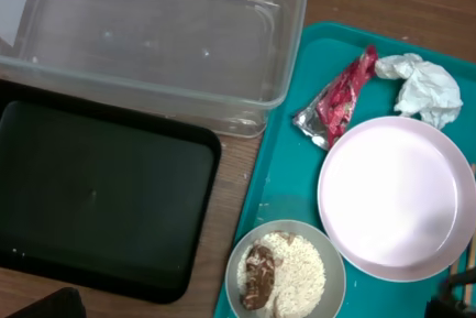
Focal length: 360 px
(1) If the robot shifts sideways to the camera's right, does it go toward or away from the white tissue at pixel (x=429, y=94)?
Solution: Toward.
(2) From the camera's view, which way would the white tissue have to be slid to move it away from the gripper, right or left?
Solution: Right.
